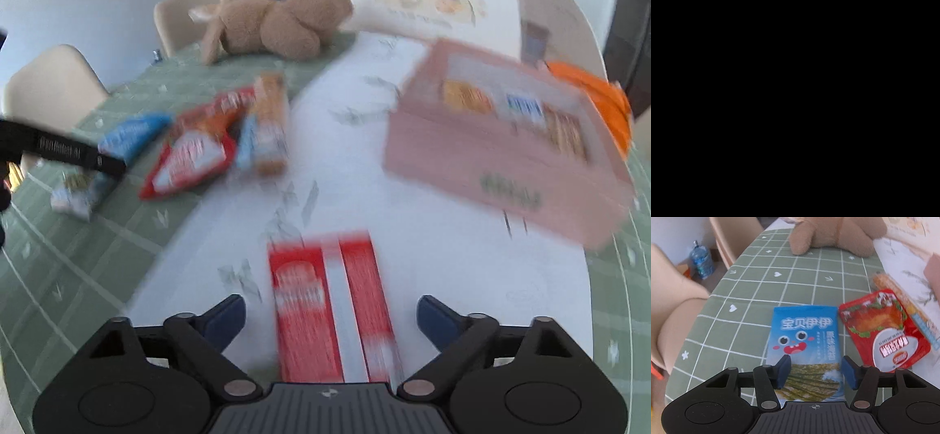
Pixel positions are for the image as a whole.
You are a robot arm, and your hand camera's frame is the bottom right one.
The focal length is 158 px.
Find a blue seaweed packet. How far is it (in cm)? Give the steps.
Location: (804, 329)
Edge pixels: (766, 358), (840, 351)
Size in the image = √((840 − 766)² + (358 − 351)²) = 74 px
Real size ≈ 8.7 cm
Distance from the camera = focal length × real size / size in the image = 158 × 8.7 / 74 = 18.6 cm
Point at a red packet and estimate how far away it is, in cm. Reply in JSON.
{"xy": [882, 333], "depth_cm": 19.3}
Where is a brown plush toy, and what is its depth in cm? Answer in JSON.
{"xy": [835, 232], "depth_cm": 31.7}
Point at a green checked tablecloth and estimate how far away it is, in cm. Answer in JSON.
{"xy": [751, 287], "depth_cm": 26.8}
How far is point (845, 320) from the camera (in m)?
0.215
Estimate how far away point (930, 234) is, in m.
0.363
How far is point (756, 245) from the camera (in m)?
0.376
